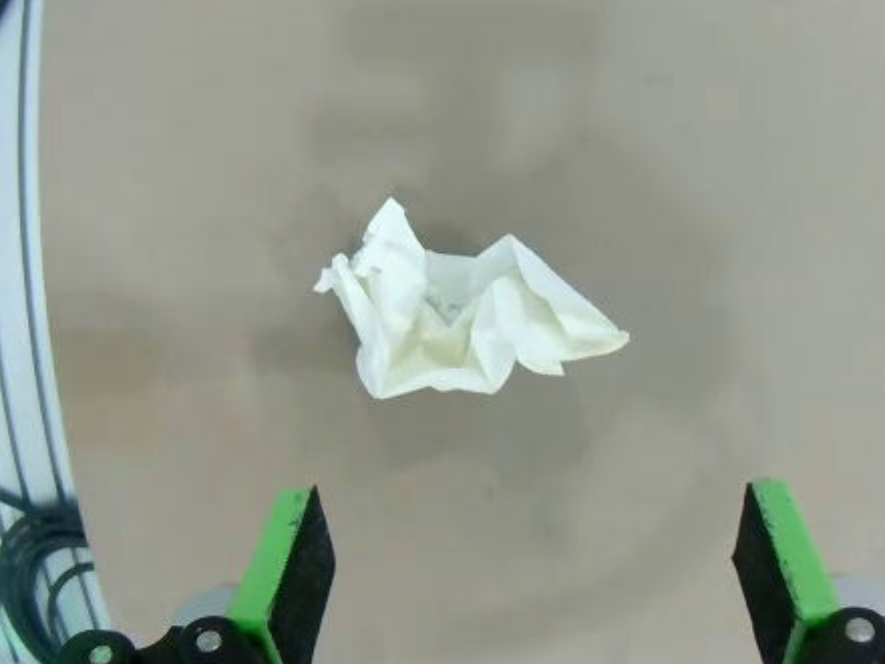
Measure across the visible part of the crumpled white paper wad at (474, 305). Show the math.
Actual span ≈ 6.0 cm
Opposite edges: (395, 397), (526, 247)
Span in pixels = √((526 − 395)² + (397 − 247)²) = 199 px
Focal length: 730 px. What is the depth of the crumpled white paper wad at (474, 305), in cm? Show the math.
Distance from the camera = focal length × actual span / span in pixels = 730 × 6.0 / 199 = 22.0 cm
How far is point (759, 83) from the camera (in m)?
0.227
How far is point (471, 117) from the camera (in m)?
0.219
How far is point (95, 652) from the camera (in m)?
0.081
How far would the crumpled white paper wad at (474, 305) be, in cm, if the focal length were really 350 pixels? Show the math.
Distance from the camera = focal length × actual span / span in pixels = 350 × 6.0 / 199 = 10.6 cm
